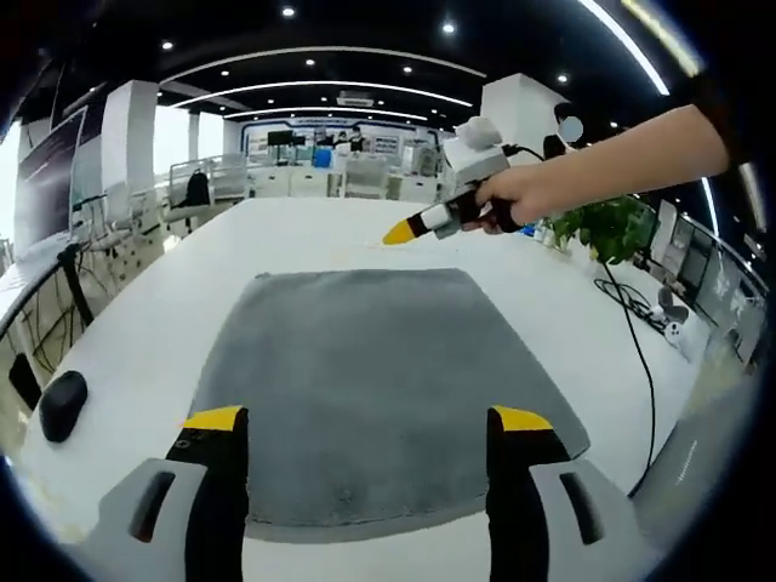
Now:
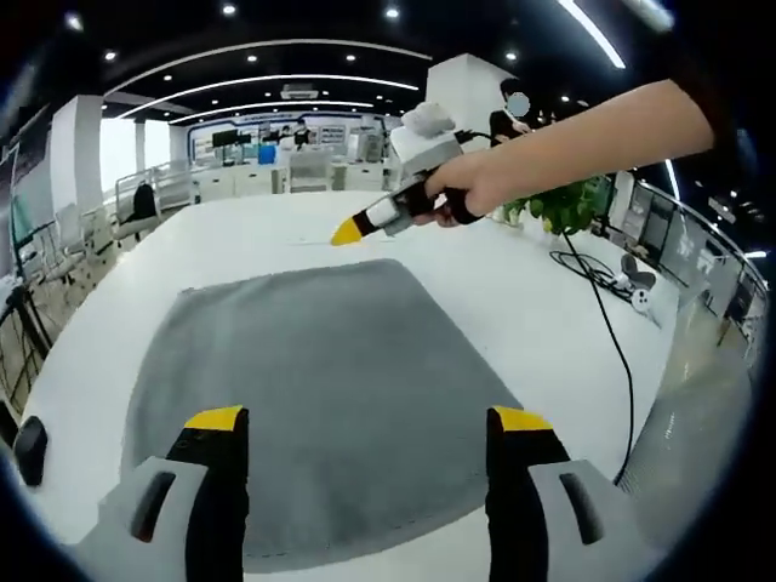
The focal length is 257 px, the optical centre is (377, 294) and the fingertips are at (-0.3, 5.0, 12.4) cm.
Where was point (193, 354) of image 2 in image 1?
[271, 334]
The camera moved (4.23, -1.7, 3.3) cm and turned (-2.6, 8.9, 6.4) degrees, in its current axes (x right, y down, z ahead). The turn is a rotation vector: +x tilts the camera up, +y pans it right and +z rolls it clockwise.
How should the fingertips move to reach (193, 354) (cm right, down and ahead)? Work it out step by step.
Match in image 1: (271, 334)
Lens distortion: too large to triangulate
Depth ≈ 21.6 cm
Right of the camera ≈ -19.6 cm
Down from the camera ≈ 6.4 cm
From the fingertips = (right, down, depth) − fingertips = (-19.6, 6.4, 21.6) − (-0.3, 5.0, 12.4) = (-19.3, 1.4, 9.2) cm
If I closed now, would that point be between the fingertips? no
